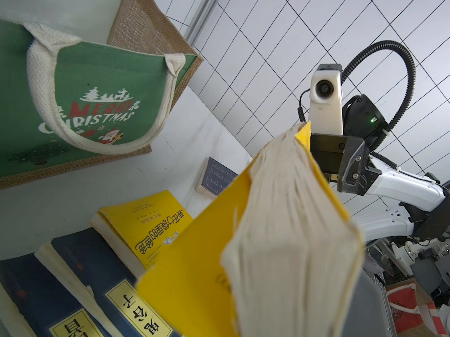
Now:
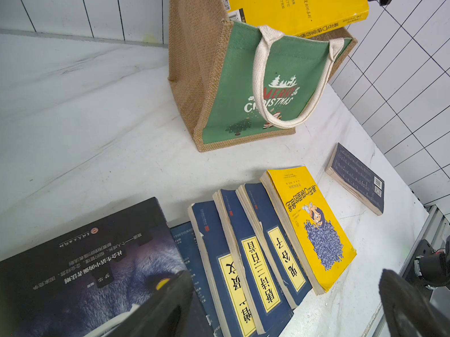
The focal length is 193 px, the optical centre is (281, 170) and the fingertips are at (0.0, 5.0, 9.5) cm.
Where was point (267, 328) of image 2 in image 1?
out of view
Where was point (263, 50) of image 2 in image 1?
[42, 55]
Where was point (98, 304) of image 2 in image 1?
out of view
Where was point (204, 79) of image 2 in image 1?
out of view
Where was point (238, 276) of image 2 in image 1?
out of view
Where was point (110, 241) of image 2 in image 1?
out of view
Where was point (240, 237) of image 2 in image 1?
[47, 323]
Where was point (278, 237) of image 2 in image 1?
[125, 293]
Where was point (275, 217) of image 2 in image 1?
[120, 268]
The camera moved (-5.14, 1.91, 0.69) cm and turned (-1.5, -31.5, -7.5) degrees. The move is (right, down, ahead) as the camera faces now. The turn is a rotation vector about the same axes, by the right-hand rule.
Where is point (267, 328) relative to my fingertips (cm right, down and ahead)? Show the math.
Match in image 1: out of view, so can't triangulate
Estimated depth ≈ 23.2 cm
Right of the camera ≈ -1.8 cm
Down from the camera ≈ 17.9 cm
From the fingertips = (right, down, depth) - fingertips = (-1.8, 17.9, 23.2) - (0.0, 5.0, 9.5) = (-1.8, 12.9, 13.7) cm
Between the fingers? no
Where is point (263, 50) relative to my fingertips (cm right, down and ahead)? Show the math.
Match in image 1: (42, 55)
Lens distortion: small
Without the rotation = (42, 55) rotated by (1.5, 31.5, 7.5) degrees = (221, 72)
Disparity in x = 221 - 263 = -42 px
Pixels from centre = 221 - 281 = -60 px
Depth = (focal length * move right - pixels from centre * move ahead) / disparity = (193 * (-5.14) - (-60) * 0.69) / (-42) = (-992.02 - (-41.4)) / (-42) = -950.62 / (-42) = 22.6 cm
Right of the camera ≈ -2.2 cm
Down from the camera ≈ -13.2 cm
From the fingertips = (right, down, depth) - fingertips = (-2.2, -13.2, 22.6) - (0.0, 5.0, 9.5) = (-2.2, -18.2, 13.1) cm
Between the fingers? no
